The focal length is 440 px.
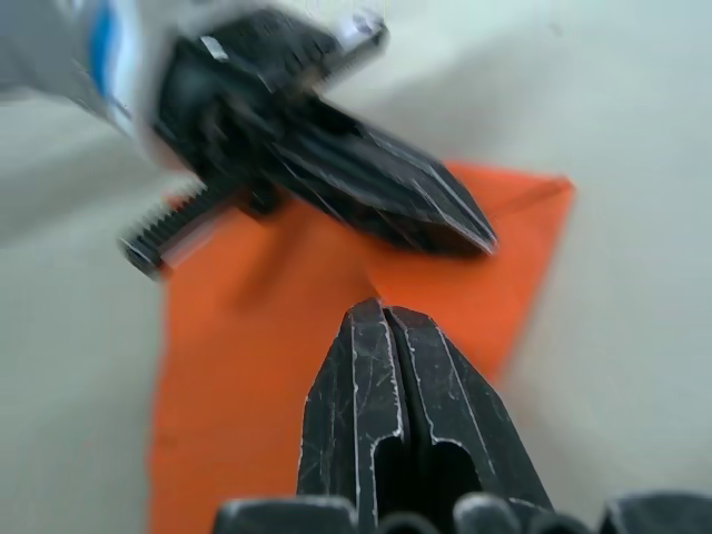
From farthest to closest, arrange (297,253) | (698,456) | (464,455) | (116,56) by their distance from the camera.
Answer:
(297,253)
(116,56)
(698,456)
(464,455)

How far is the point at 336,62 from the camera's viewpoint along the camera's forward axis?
5.47 inches

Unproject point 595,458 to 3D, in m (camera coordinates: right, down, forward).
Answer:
(0.055, 0.045, 0.099)

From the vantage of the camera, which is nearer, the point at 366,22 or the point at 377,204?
the point at 377,204

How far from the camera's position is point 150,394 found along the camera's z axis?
133mm

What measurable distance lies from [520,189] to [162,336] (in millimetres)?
130

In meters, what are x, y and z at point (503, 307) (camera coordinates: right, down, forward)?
(0.042, 0.012, 0.124)

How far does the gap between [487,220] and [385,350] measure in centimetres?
8.4

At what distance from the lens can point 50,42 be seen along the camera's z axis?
0.14 metres

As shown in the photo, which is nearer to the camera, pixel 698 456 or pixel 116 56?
pixel 698 456

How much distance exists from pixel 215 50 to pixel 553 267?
113 millimetres

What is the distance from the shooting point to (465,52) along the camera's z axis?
20.2 cm

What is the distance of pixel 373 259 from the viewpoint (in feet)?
0.47

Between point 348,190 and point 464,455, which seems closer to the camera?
point 464,455

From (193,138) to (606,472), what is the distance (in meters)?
0.14

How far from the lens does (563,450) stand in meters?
0.10

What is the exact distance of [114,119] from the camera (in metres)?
0.13

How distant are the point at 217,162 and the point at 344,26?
0.07 m

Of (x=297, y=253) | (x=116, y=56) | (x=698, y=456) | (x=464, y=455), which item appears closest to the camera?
(x=464, y=455)

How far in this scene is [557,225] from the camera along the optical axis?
136 mm

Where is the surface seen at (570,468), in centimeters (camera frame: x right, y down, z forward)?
(4.9, 4.7, 9.9)

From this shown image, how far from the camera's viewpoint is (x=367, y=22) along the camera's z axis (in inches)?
6.24

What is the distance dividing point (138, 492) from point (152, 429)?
0.02 meters
